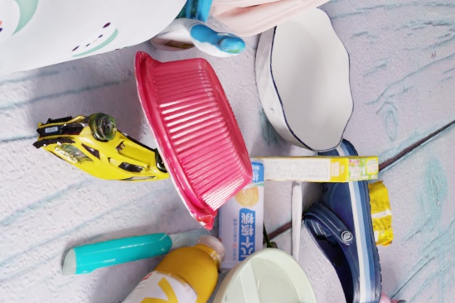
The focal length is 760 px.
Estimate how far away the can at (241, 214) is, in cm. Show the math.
Edge pixels: (251, 160), (251, 254)
Physical size across the view ≈ 11.3 cm
Size in pixels = 254 − 160 = 94 px
Depth = focal length × physical size / size in pixels = 760 × 11.3 / 94 = 91.4 cm
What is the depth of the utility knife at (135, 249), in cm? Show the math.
Edge pixels: (62, 264), (207, 234)
Physical size across the view ≈ 15.5 cm
Size in pixels = √((207 − 62)² + (264 − 234)²) = 148 px
Depth = focal length × physical size / size in pixels = 760 × 15.5 / 148 = 79.6 cm
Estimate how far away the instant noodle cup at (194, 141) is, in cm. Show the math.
Edge pixels: (136, 52), (211, 229)
Physical size across the view ≈ 19.3 cm
Size in pixels = √((211 − 136)² + (229 − 52)²) = 192 px
Depth = focal length × physical size / size in pixels = 760 × 19.3 / 192 = 76.4 cm
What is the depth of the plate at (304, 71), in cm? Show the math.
Edge pixels: (305, 11), (318, 152)
Physical size across the view ≈ 19.3 cm
Size in pixels = √((318 − 305)² + (152 − 11)²) = 142 px
Depth = focal length × physical size / size in pixels = 760 × 19.3 / 142 = 103.3 cm
